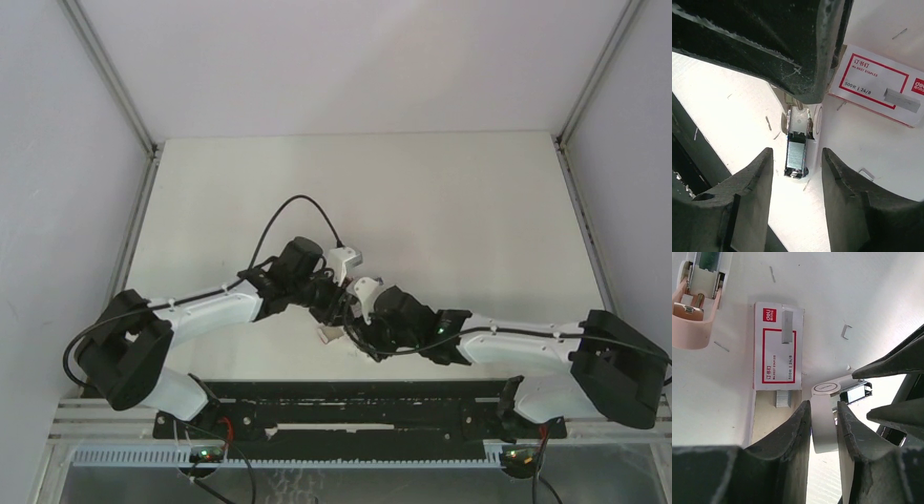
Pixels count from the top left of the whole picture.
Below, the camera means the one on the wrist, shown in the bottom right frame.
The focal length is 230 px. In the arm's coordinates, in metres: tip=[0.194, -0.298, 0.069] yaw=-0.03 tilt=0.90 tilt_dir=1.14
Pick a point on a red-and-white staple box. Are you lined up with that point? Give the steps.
Red-and-white staple box: pixel (776, 352)
Going straight down, the gripper lands at: (823, 406)
Gap right in the image ~ -0.020 m
Gap up in the image ~ 0.036 m
Image right, in the arm's axes = (cos(yaw), sin(yaw)) = (cos(-0.03), sin(-0.03)) = (1.000, -0.030)
Image up, in the arm's axes = (-sin(yaw), cos(yaw)) = (0.030, 1.000)
Move = gap right * image right + gap up * image up = -0.020 * (1.000, -0.030) + 0.036 * (0.030, 1.000) = (-0.019, 0.037) m
Target = tip + move = (0.194, -0.298) + (-0.019, 0.037) = (0.175, -0.261) m
Distance to move = sqrt((-0.019)**2 + 0.037**2) = 0.042 m
Lined up (within 0.02 m)? 0.042 >= 0.02, so no
